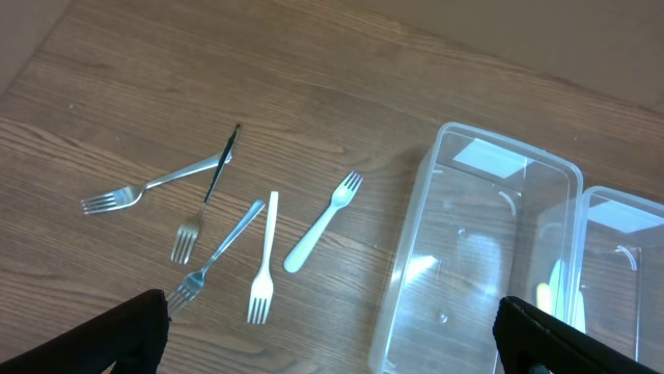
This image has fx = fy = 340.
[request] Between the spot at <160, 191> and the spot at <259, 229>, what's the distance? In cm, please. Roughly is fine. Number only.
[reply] 14
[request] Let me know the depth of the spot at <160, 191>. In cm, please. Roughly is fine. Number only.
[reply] 45
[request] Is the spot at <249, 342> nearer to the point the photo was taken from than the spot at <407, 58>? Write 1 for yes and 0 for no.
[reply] 1
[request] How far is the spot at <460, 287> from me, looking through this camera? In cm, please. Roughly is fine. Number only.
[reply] 45
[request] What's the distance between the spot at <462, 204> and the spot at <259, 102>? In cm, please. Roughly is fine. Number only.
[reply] 33
